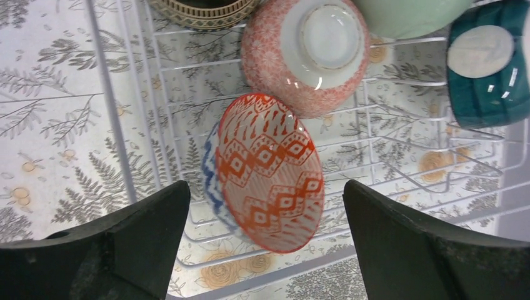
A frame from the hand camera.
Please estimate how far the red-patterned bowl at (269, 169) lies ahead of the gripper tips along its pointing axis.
About 2.5 centimeters.

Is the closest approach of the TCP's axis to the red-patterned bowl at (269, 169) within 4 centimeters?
Yes.

